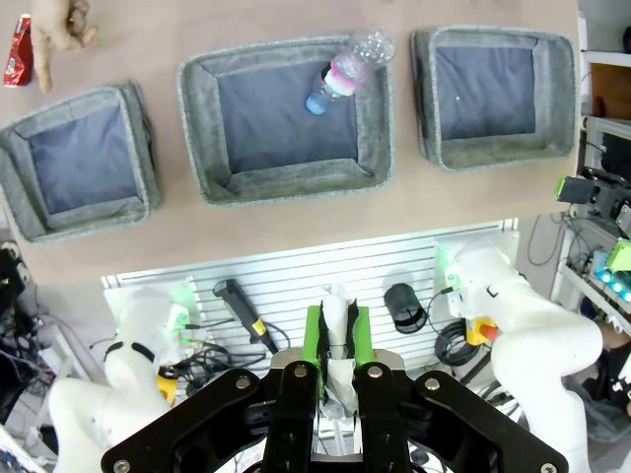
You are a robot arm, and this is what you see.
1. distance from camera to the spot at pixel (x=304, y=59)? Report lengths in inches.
Looks like 19.2 in.
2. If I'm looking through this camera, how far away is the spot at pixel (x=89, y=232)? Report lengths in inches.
Approximately 19.9 in.
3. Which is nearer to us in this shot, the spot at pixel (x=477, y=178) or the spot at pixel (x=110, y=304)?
The closer one is the spot at pixel (x=477, y=178).
